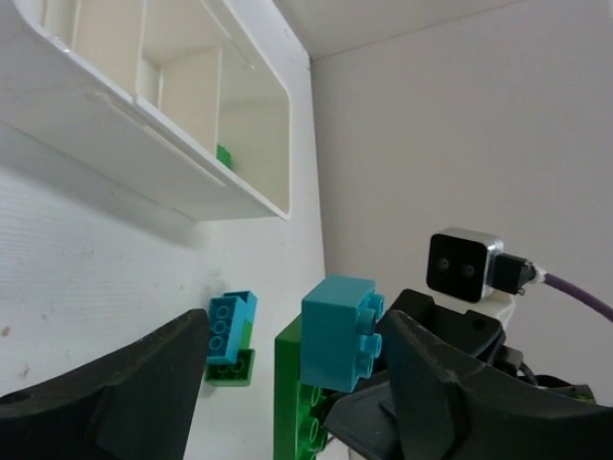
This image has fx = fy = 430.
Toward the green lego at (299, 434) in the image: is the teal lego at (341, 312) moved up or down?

Down

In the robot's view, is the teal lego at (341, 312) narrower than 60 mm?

Yes

